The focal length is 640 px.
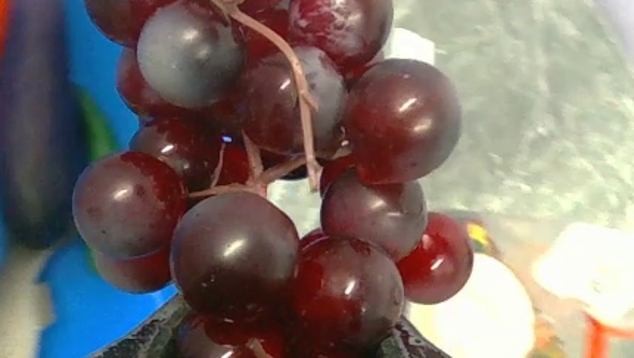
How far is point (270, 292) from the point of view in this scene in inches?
4.34

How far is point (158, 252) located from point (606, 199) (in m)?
0.625

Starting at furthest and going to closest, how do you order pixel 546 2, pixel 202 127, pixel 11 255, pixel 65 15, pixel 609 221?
pixel 546 2 → pixel 609 221 → pixel 65 15 → pixel 11 255 → pixel 202 127

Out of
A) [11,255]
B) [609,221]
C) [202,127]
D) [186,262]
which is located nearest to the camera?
[186,262]

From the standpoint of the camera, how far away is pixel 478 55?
2.118 feet

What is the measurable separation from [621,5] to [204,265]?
828mm

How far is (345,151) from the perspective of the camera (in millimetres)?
126

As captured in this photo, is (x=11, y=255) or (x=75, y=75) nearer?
(x=11, y=255)

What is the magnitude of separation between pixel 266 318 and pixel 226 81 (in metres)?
0.044

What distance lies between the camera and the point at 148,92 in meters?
0.127

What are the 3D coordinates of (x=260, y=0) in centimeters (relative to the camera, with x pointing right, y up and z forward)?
(-1.0, 3.2, 11.8)

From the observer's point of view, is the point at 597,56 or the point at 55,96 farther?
the point at 597,56

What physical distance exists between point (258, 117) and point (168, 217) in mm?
25

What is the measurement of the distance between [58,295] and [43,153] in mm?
88

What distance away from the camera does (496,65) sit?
0.653 meters

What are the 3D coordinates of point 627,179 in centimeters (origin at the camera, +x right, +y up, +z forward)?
(33.1, -0.1, 68.1)

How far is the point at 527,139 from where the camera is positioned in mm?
634

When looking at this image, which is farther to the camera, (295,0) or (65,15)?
(65,15)

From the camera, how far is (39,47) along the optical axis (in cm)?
38.5

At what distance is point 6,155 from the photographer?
365 mm

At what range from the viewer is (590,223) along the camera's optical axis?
63.1 centimetres

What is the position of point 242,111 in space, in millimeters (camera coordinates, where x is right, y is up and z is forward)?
(-14, 13, 122)

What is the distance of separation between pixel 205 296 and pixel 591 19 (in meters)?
0.761
